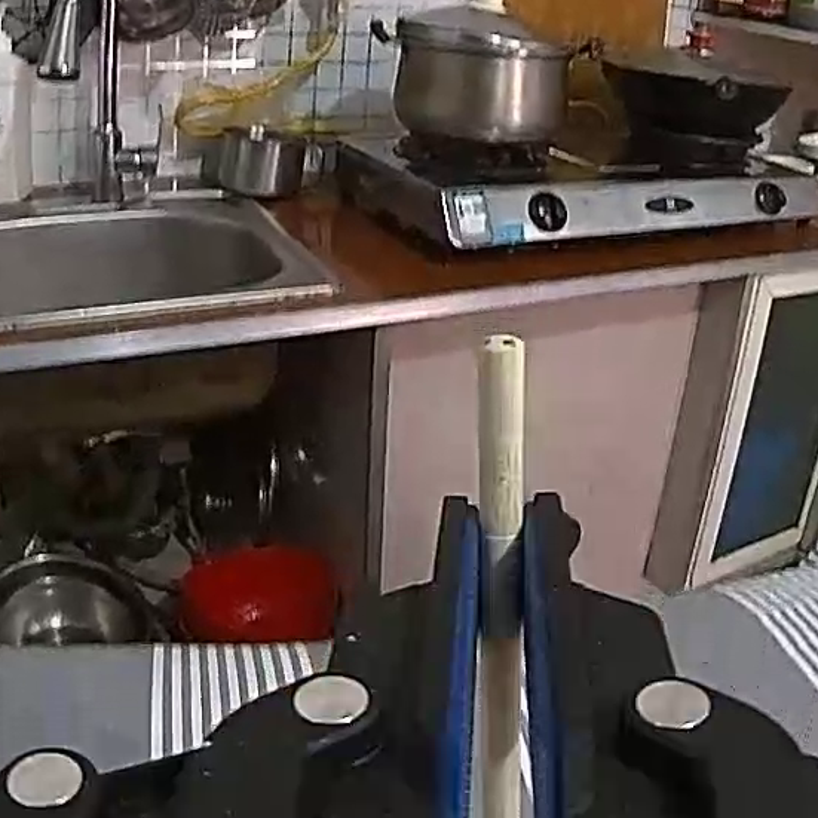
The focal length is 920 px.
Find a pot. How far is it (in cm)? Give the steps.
Pixel: (477, 76)
Edges: (393, 101), (574, 49)
Span in pixels = sqrt((574 - 393)**2 + (101 - 49)**2) = 188 px
Actual span ~ 25.7 cm
Depth = focal length * actual span / span in pixels = 920 * 25.7 / 188 = 125.8 cm
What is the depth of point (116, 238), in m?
1.106
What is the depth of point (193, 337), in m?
0.881
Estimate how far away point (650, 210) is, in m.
1.253
